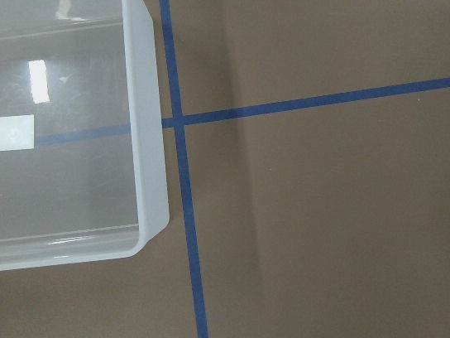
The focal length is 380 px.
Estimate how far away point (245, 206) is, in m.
0.38
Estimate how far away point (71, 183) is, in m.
0.38
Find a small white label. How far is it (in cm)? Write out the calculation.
Position in the image: (17, 131)
Opposite edges: (16, 116), (16, 150)
Span in the image = 150 − 116 = 34 px
Physical span ≈ 3.4 cm
Distance = focal length × physical span ÷ span in the image = 380 × 3.4 ÷ 34 = 38.0 cm
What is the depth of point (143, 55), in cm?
33.7
